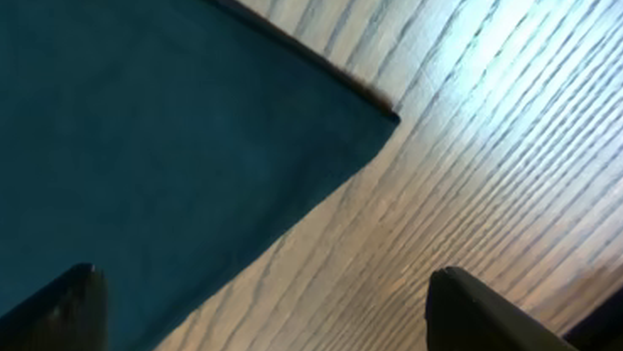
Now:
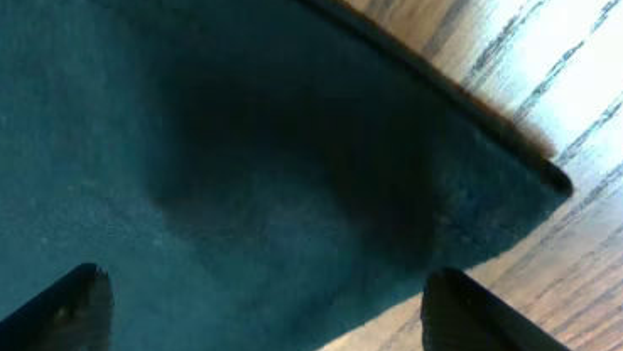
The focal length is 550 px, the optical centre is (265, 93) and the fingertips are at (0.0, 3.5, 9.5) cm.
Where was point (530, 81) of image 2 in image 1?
[376, 66]
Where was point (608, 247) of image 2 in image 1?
[429, 159]
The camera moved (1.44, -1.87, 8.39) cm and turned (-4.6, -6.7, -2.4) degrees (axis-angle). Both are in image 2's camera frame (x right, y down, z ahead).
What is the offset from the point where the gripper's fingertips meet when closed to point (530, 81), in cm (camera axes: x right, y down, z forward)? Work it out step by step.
Same point in image 1: (376, 66)
Lens distortion: small
Without the rotation = (376, 66) rotated by (4.6, 6.7, 2.4) degrees = (448, 26)
Shift in x = 448 - 530 = -82 px
Pixels from centre = 448 - 265 = 183 px
Depth = (focal length * move right - pixels from centre * move ahead) / shift = (550 * 1.44 - 183 * 8.39) / (-82) = (792 - 1535.37) / (-82) = -743.37 / (-82) = 9.1 cm
Right of the camera = (x - centre x) * depth / focal length = (530 - 265) * 9.1 / 550 = 4.4 cm
Down from the camera = (y - centre y) * depth / focal length = (81 - 93) * 9.1 / 550 = -0.2 cm
From the fingertips = (right, down, depth) - fingertips = (4.4, -0.2, 9.1) - (0.0, 3.5, 9.5) = (4.4, -3.7, -0.4) cm
Between the fingers? no
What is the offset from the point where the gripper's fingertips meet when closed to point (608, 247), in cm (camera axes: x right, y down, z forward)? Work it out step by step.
Same point in image 1: (429, 159)
Lens distortion: small
Without the rotation = (429, 159) rotated by (4.6, 6.7, 2.4) degrees = (498, 125)
Shift in y = 125 - 247 = -122 px
Pixels from centre = 125 - 93 = 32 px
Depth = (focal length * move down - pixels from centre * move ahead) / shift = (550 * (-1.87) - 32 * 8.39) / (-122) = (-1028.5 - 268.48) / (-122) = -1296.98 / (-122) = 10.6 cm
Right of the camera = (x - centre x) * depth / focal length = (608 - 265) * 10.6 / 550 = 6.6 cm
Down from the camera = (y - centre y) * depth / focal length = (247 - 93) * 10.6 / 550 = 3.0 cm
From the fingertips = (right, down, depth) - fingertips = (6.6, 3.0, 10.6) - (0.0, 3.5, 9.5) = (6.6, -0.5, 1.1) cm
Between the fingers? no
